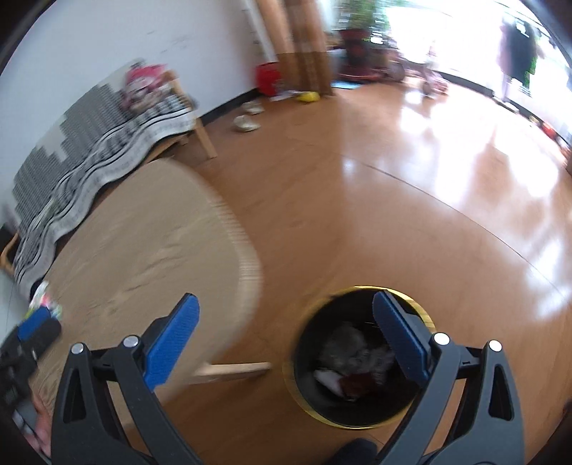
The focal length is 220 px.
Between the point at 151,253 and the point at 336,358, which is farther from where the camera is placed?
the point at 336,358

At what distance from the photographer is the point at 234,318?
0.180 meters

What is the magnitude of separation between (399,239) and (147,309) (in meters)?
0.715

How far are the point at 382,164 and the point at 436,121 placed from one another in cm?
72.3

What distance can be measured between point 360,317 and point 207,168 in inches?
46.54

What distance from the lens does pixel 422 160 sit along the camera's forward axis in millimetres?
877

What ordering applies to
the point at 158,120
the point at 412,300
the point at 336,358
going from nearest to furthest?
the point at 412,300
the point at 336,358
the point at 158,120

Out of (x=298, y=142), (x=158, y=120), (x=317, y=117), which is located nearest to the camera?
(x=158, y=120)

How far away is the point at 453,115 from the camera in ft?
3.635

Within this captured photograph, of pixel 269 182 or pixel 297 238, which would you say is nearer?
pixel 297 238

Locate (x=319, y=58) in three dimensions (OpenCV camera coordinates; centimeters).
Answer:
(25.5, -138.8, 130.5)

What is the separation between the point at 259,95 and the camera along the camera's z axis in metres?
1.957

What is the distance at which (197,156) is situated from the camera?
1389 mm

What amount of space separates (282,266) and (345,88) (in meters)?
1.801

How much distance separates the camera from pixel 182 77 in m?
1.375

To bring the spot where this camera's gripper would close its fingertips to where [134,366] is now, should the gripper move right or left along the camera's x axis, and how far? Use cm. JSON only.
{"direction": "left", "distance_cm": 5.3}

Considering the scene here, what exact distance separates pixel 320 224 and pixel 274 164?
0.478m

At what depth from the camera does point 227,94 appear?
1.765 m

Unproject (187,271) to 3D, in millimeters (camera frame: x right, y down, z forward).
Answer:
(-110, 40, 223)

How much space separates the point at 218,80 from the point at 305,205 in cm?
169.4

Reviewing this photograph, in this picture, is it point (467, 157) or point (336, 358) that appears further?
point (467, 157)

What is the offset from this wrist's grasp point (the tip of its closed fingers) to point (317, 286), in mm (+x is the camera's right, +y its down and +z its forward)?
(89, 119, 519)

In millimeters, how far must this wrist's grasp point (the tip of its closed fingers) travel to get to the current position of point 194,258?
148

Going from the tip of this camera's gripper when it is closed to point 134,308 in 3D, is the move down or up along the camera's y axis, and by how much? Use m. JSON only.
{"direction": "down", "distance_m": 0.053}

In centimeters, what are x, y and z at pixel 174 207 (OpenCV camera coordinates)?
(-17.1, -4.2, 30.1)

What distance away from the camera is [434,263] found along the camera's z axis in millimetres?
586

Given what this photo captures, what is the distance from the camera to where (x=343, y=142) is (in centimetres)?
107.7
